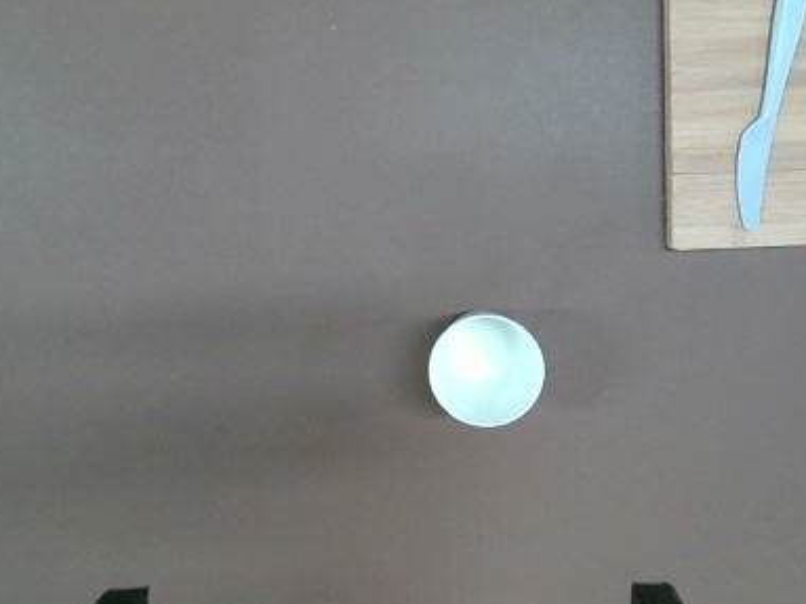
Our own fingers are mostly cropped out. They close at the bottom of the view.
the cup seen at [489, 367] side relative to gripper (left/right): Right
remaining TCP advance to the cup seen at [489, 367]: 44 cm
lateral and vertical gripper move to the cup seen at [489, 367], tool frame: 5 cm to the right, 4 cm down
